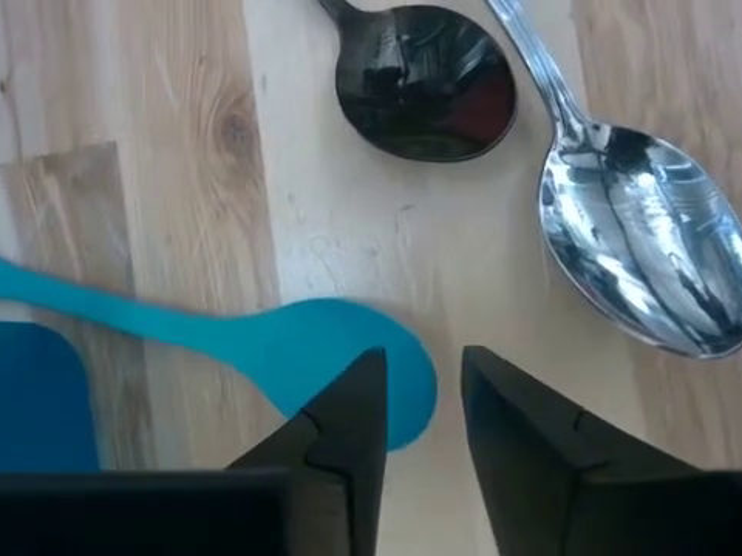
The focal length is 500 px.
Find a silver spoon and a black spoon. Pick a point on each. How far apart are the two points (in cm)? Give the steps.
Silver spoon: at (645, 233), depth ≈ 10.5 cm
Black spoon: at (424, 76), depth ≈ 11.2 cm
Difference across the image ≈ 5.9 cm
Depth difference = 11.2 - 10.5 = 0.7 cm
Total distance = √(difference across the image² + depth difference²) = √(5.9² + 0.7²) = 5.9 cm
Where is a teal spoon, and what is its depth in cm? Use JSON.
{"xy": [291, 346], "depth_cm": 13.6}
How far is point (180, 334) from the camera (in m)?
0.140
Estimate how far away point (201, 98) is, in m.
0.142
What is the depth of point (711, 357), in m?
0.105
